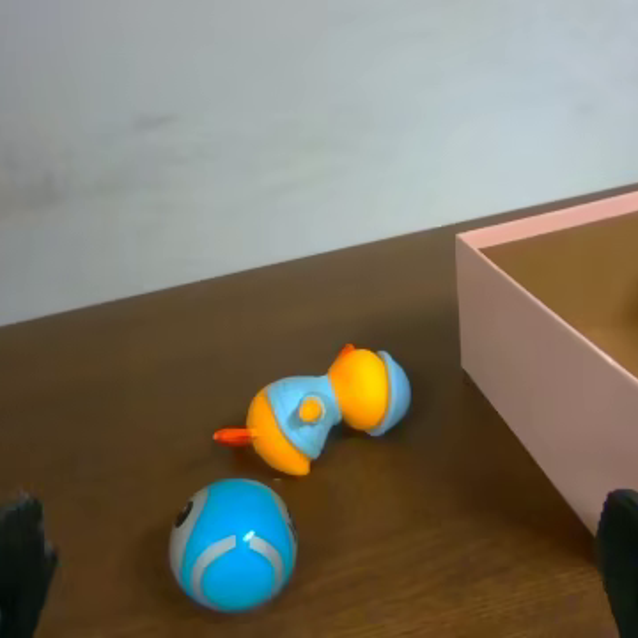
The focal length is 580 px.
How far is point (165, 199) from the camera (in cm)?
57.8
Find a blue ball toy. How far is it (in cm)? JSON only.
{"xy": [233, 543], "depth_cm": 24.8}
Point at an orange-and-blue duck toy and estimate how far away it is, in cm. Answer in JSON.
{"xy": [328, 406], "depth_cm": 33.8}
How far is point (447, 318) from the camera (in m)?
0.481
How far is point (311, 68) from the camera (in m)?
0.547
